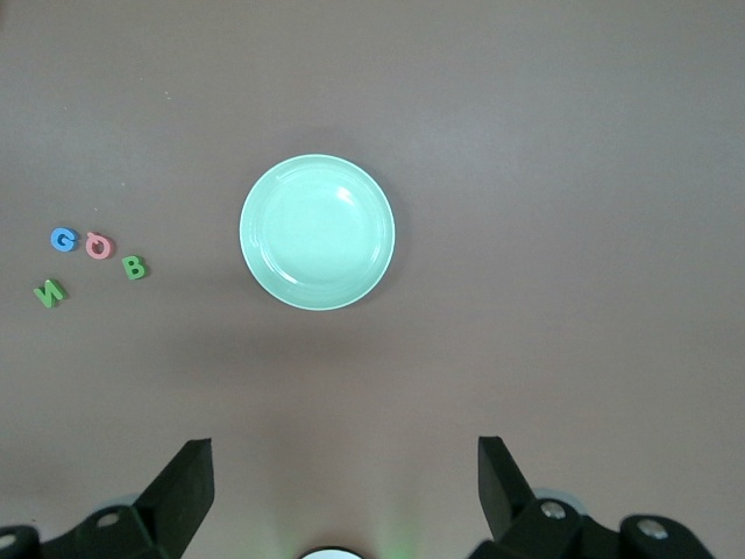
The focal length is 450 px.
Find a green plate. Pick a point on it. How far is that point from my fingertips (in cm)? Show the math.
Where the fingertips would meet: pixel (345, 445), depth ≈ 16.4 cm
Green plate: pixel (317, 232), depth ≈ 59.6 cm
Ahead = object depth - fingertip depth = 59.6 - 16.4 = 43.2 cm
Right of the fingertips ≈ -6.6 cm
Down from the fingertips ≈ -12.4 cm
Straight-line distance = √(ahead² + right² + down²) = √(43.2² + (-6.6)² + (-12.4)²) = 45.4 cm
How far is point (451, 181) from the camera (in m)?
0.583
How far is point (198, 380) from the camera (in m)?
0.639
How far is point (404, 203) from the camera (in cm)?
59.0
